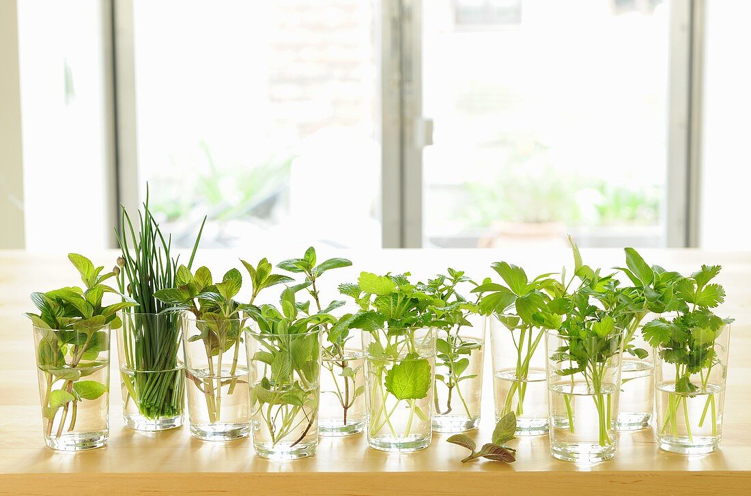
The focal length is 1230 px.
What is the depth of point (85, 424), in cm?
117.3
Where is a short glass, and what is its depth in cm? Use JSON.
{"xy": [583, 398], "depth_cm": 112.9}
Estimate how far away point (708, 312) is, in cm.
114.7
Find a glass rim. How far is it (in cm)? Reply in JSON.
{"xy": [568, 338], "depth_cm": 111.3}
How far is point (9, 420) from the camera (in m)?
1.26
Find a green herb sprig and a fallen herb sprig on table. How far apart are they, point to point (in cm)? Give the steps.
Green herb sprig: pixel (74, 340), depth ≈ 115.2 cm
Fallen herb sprig on table: pixel (493, 446), depth ≈ 113.6 cm
Difference across the image ≈ 40.4 cm
Depth difference = 115.2 − 113.6 = 1.6 cm
Total distance = √(difference across the image² + depth difference²) = √(40.4² + 1.6²) = 40.4 cm
